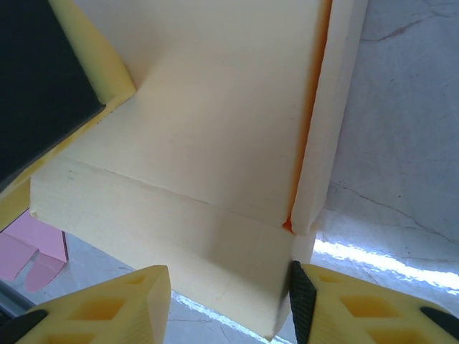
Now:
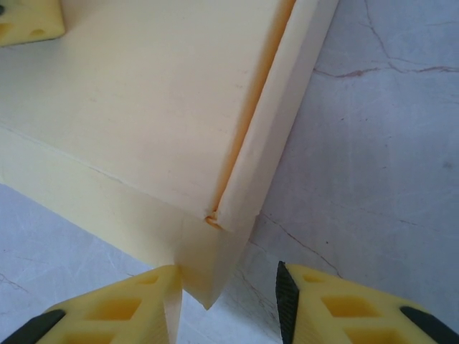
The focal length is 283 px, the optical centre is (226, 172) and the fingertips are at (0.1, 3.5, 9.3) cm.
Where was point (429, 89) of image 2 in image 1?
out of view
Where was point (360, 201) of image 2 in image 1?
[425, 152]
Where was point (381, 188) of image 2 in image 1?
[446, 136]
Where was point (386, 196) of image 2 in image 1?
[453, 143]
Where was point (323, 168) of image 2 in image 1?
[382, 130]
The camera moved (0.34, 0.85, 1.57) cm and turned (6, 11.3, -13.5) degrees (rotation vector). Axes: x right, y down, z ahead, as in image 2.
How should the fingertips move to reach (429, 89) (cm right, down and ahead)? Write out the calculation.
Same point in image 1: out of view, so can't triangulate
Estimated depth ≈ 8.6 cm
Right of the camera = (x - centre x) · depth / focal length = (429 - 226) · 8.6 / 283 = 6.2 cm
Down from the camera = (y - centre y) · depth / focal length = (89 - 172) · 8.6 / 283 = -2.5 cm
Offset = (right, down, depth) - fingertips = (6.2, -2.5, 8.6) - (0.1, 3.5, 9.3) = (6.1, -6.0, -0.7) cm
Would closing now pinch that exact spot? no
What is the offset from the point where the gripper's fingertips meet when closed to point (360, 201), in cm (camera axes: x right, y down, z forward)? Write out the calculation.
Same point in image 1: (425, 152)
Lens distortion: small
Corrected for the turn = (425, 152) rotated by (-6, -11.3, 13.5) degrees = (348, 218)
Parallax in y = 218 - 201 = 17 px
Pixels from centre = 218 - 172 = 46 px
Depth = (focal length · move down - pixels from centre · move ahead) / parallax = (283 · 0.85 - 46 · 1.57) / 17 = (240.55 - 72.22) / 17 = 168.33 / 17 = 9.9 cm
Right of the camera = (x - centre x) · depth / focal length = (360 - 226) · 9.9 / 283 = 4.7 cm
Down from the camera = (y - centre y) · depth / focal length = (201 - 172) · 9.9 / 283 = 1.0 cm
Offset = (right, down, depth) - fingertips = (4.7, 1.0, 9.9) - (0.1, 3.5, 9.3) = (4.6, -2.5, 0.6) cm
Would closing now pinch that exact spot? no
